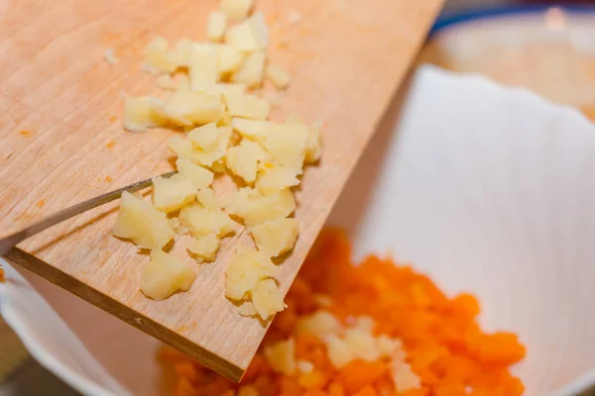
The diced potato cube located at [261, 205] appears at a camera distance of 230 millimeters.
